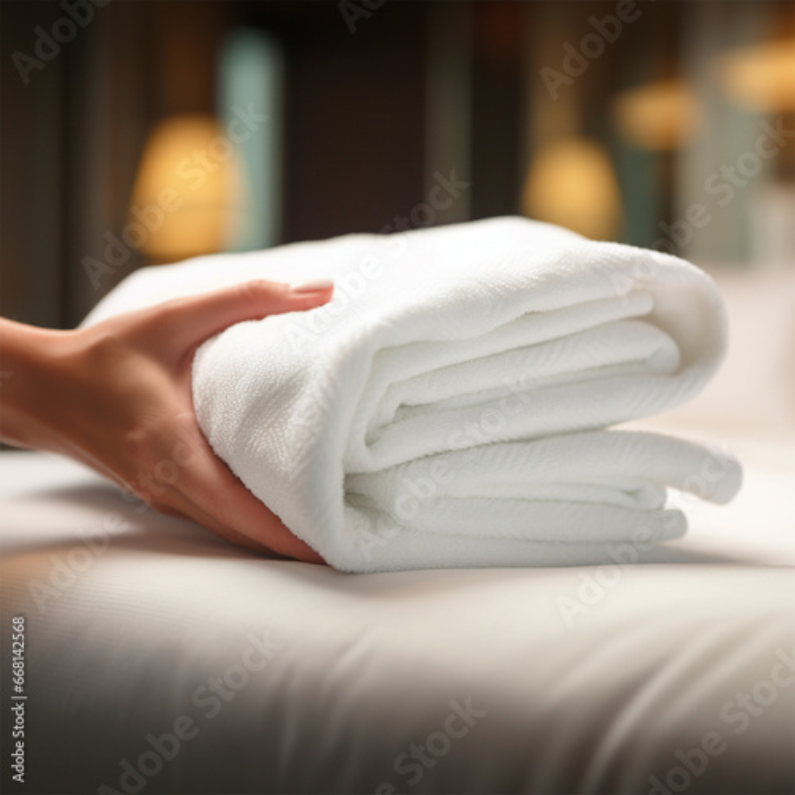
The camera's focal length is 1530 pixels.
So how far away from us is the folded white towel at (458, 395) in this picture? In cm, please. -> 66.9cm
